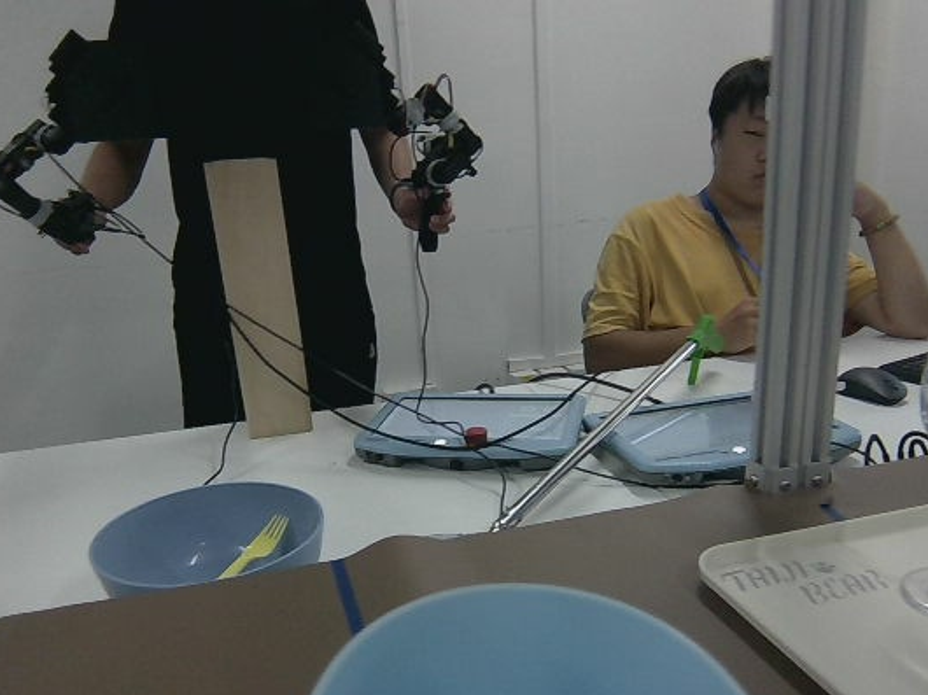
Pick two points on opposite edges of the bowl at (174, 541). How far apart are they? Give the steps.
True span ≈ 19.5 cm
Edges: (89, 554), (323, 513)
Span in the image = √((323 − 89)² + (554 − 513)²) = 238 px
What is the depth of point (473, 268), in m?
2.500
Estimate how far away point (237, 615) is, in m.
0.562
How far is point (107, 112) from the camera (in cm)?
100.5
